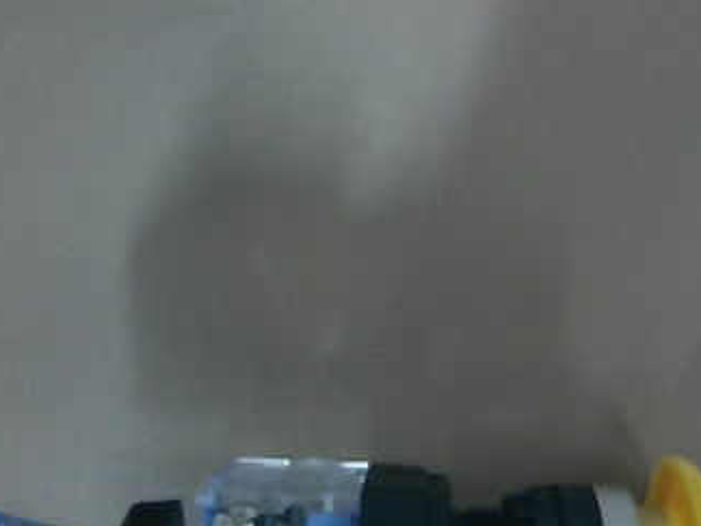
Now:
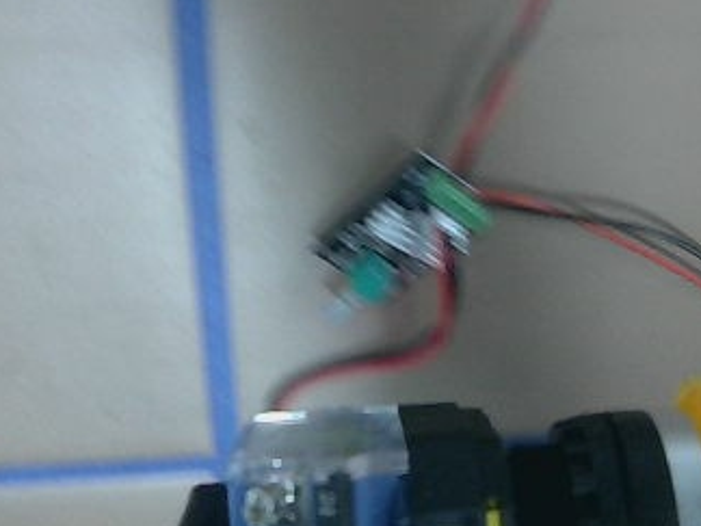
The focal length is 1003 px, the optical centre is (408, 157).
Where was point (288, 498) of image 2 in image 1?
moved
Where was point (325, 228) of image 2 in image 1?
out of view
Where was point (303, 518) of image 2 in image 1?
moved
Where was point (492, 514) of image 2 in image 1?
moved
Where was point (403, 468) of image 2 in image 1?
moved
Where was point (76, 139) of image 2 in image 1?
out of view
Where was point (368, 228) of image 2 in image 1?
out of view
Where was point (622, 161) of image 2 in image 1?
out of view
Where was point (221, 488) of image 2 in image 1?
on the gripper
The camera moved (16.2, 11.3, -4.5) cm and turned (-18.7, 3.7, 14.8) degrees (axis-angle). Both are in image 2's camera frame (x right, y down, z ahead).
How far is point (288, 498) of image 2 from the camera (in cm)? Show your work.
Match in image 1: it moved, so can't triangulate
Depth ~ 14.0 cm
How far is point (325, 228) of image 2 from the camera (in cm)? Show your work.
Match in image 1: out of view, so can't triangulate
Depth ~ 32.5 cm
